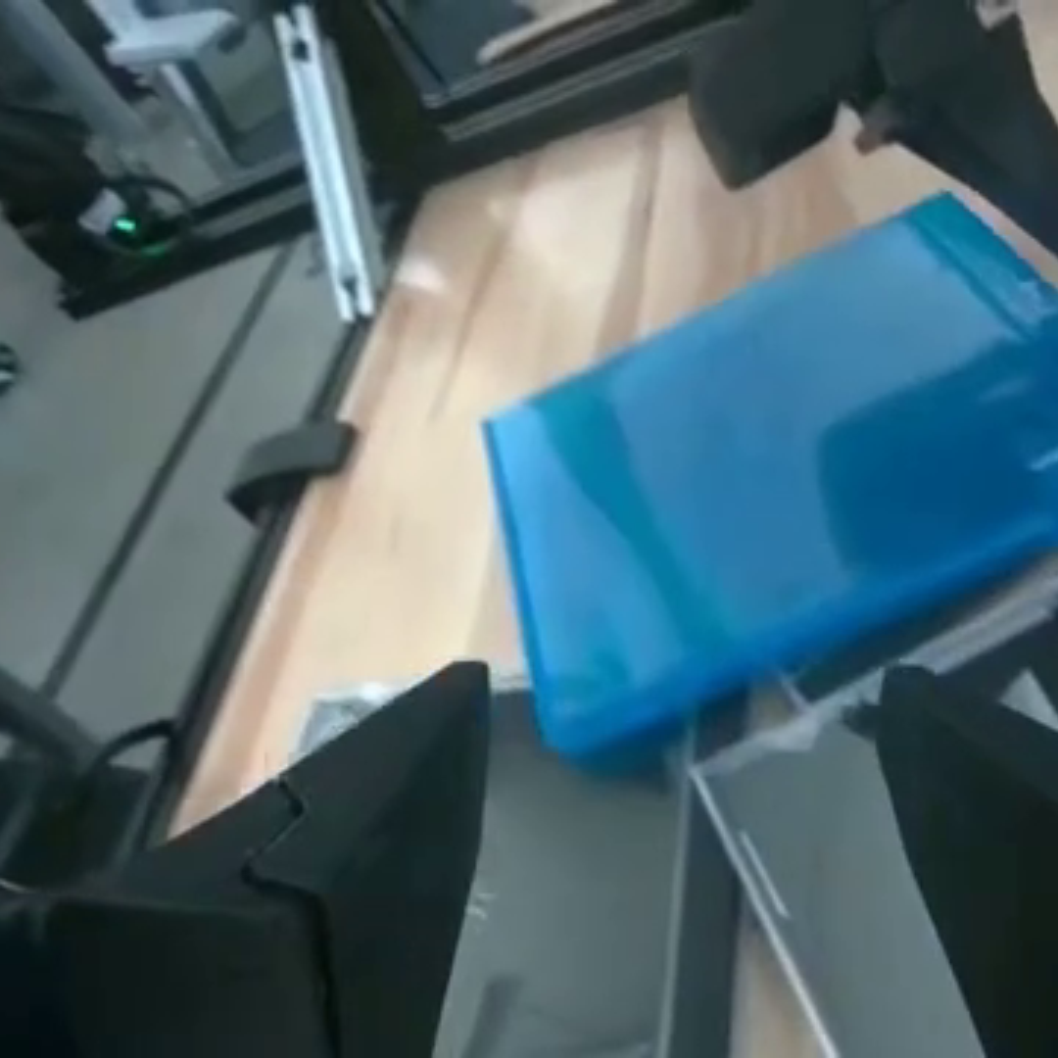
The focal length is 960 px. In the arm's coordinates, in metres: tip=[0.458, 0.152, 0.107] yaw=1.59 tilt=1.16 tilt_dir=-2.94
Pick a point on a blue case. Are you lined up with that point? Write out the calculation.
Blue case: pixel (833, 504)
Where the gripper would land, going straight down: (882, 1004)
Error right in the picture: about 0.014 m, ignoring height (the point only appears left of the landing spot because of the viewpoint)
Error up in the picture: about 0.114 m
Picture right, in the arm's axes = (cos(yaw), sin(yaw)) = (cos(1.59), sin(1.59)) = (-0.019, 1.000)
Picture up, in the arm's axes = (-sin(yaw), cos(yaw)) = (-1.000, -0.019)
Move = error right * picture right + error up * picture up = 0.014 * (-0.019, 1.000) + 0.114 * (-1.000, -0.019) = (-0.114, 0.012) m
Target = tip + move = (0.458, 0.152) + (-0.114, 0.012) = (0.344, 0.164) m
Distance to move = sqrt((-0.114)^2 + 0.012^2) = 0.115 m
Lined up (within 0.02 m)? 0.115 >= 0.02, so no
